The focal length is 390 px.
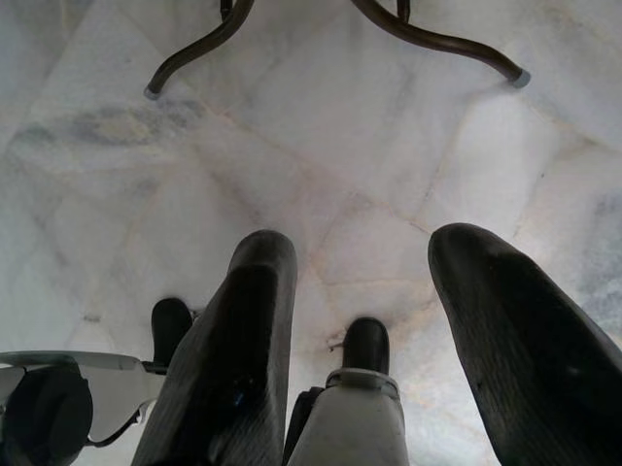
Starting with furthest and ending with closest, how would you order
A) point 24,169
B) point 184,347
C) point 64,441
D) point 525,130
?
point 24,169
point 525,130
point 64,441
point 184,347

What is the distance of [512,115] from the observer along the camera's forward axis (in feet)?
2.059

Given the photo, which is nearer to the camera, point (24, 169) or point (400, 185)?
point (400, 185)

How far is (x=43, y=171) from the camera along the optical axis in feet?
2.434

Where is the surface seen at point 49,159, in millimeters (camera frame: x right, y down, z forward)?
(-496, -134, 743)

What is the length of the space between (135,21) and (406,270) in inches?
26.83

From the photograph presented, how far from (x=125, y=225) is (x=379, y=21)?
533 millimetres

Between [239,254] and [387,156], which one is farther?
[387,156]

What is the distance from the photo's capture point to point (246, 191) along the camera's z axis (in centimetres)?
67.8

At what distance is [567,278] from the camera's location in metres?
0.602

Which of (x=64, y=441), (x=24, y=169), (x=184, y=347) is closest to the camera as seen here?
(x=184, y=347)

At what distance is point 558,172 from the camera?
61.3 cm

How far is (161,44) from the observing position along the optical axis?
729mm

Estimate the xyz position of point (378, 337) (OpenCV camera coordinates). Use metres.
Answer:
(0.105, 0.166, 0.608)

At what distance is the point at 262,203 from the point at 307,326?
219mm

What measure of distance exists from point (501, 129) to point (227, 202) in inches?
18.34

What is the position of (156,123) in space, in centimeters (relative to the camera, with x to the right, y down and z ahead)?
(-28.0, -19.4, 71.4)

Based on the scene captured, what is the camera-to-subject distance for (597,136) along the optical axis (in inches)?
23.94

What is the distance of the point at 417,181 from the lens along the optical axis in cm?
64.0

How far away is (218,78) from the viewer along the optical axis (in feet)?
2.309

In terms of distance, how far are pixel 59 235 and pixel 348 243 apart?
0.529 meters

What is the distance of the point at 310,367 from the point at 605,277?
0.476 meters
